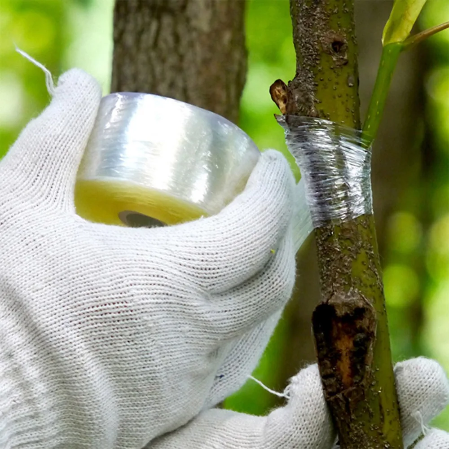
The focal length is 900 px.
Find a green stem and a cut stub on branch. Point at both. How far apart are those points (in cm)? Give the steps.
Green stem: pixel (380, 89), depth ≈ 37.2 cm
Cut stub on branch: pixel (345, 353), depth ≈ 35.1 cm
Gap in the image plane ≈ 10.7 cm
Depth gap = 37.2 - 35.1 = 2.1 cm
Straight-line distance = √(gap in the image plane² + depth gap²) = √(10.7² + 2.1²) = 10.9 cm
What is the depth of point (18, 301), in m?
0.369
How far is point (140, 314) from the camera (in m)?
0.370
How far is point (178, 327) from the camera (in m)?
0.380
